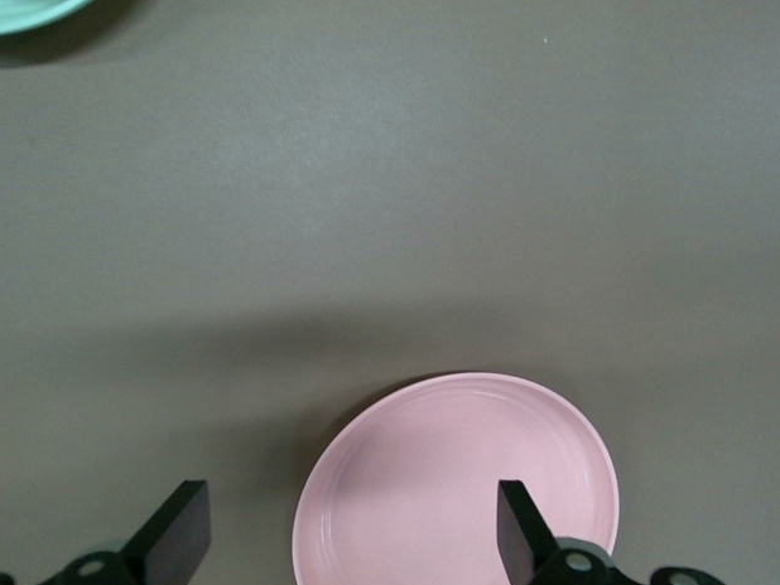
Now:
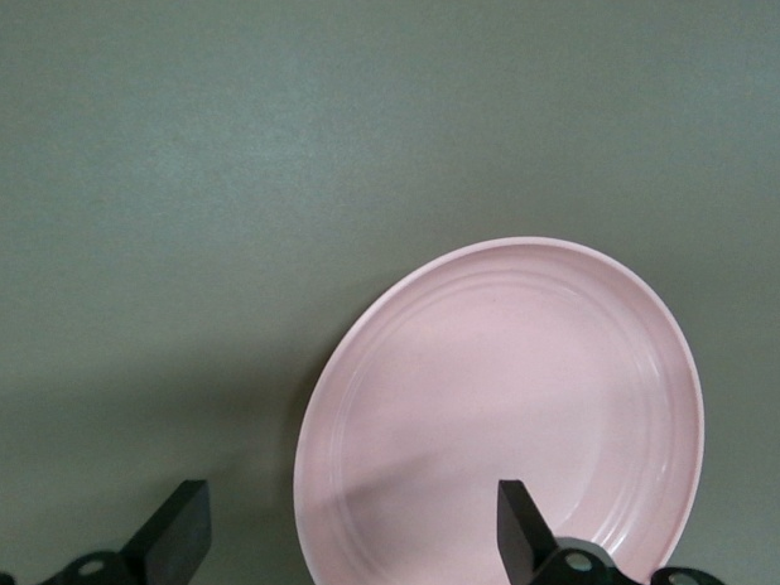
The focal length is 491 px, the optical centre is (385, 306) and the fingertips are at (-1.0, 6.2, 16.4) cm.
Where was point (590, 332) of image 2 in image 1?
[540, 439]
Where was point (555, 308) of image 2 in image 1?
[515, 417]
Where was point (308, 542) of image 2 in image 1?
[300, 567]
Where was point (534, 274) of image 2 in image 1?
[500, 392]
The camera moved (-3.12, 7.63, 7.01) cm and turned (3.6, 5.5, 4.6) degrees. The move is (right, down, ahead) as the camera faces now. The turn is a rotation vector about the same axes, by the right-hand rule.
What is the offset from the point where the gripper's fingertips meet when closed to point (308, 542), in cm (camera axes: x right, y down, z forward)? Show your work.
Same point in image 1: (300, 567)
Lens distortion: small
With the camera's turn undone = (300, 567) rotated by (-3.6, -5.5, -4.6) degrees = (270, 622)
Shift in y = 622 − 542 = 80 px
Pixels from centre = 622 − 306 = 316 px
Depth = (focal length × move down − pixels from centre × move ahead) ÷ shift = (491 × 7.63 − 316 × 7.01) ÷ 80 = (3746.33 − 2215.16) ÷ 80 = 1531.17 ÷ 80 = 19.1 cm
Right of the camera = (x − centre x) × depth ÷ focal length = (308 − 385) × 19.1 ÷ 491 = -3.0 cm
Down from the camera = (y − centre y) × depth ÷ focal length = (542 − 306) × 19.1 ÷ 491 = 9.2 cm
Offset = (right, down, depth) − fingertips = (-3.0, 9.2, 19.1) − (-1.0, 6.2, 16.4) = (-2.0, 3.0, 2.7) cm
Between the fingers? no
